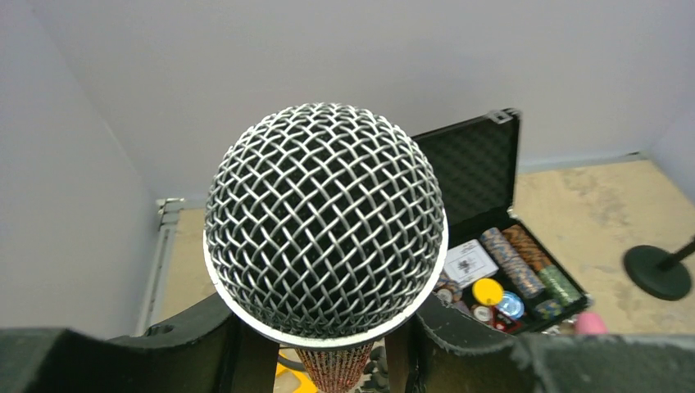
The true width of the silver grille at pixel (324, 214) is 52 mm.
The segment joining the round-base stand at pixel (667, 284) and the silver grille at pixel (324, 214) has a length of 813 mm.
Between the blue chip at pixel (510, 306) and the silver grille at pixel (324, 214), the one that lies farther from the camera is the blue chip.
